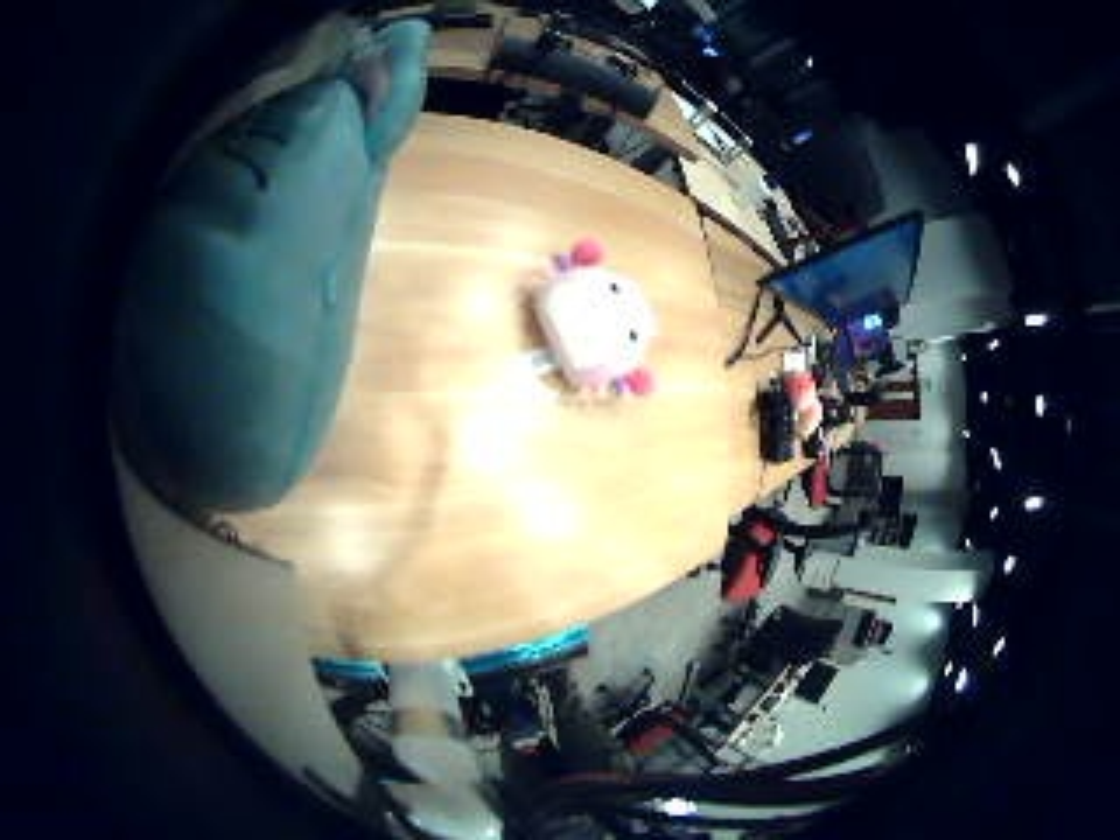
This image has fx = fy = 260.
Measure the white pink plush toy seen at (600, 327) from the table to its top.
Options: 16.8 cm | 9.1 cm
9.1 cm
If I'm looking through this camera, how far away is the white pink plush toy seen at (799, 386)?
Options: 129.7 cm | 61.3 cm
61.3 cm
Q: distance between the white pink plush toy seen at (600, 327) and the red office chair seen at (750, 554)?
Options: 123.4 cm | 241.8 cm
123.4 cm
